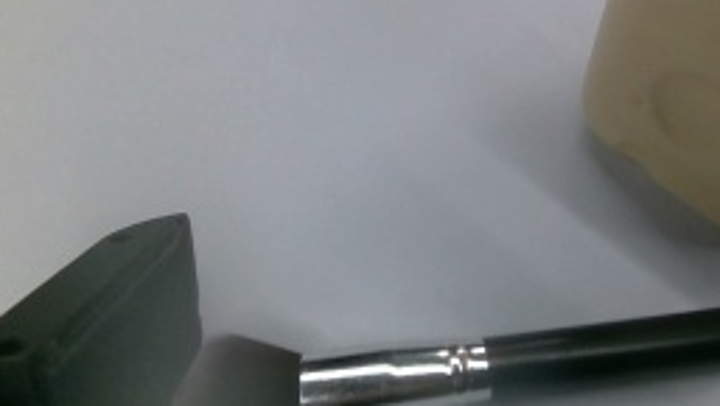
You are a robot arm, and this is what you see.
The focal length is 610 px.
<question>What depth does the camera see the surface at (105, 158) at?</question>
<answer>The surface at (105, 158) has a depth from the camera of 230 mm.</answer>
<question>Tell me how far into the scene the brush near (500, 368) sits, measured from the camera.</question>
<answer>The distance from the camera to the brush near (500, 368) is 162 mm.</answer>
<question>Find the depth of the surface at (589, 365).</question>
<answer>The surface at (589, 365) has a depth from the camera of 161 mm.</answer>
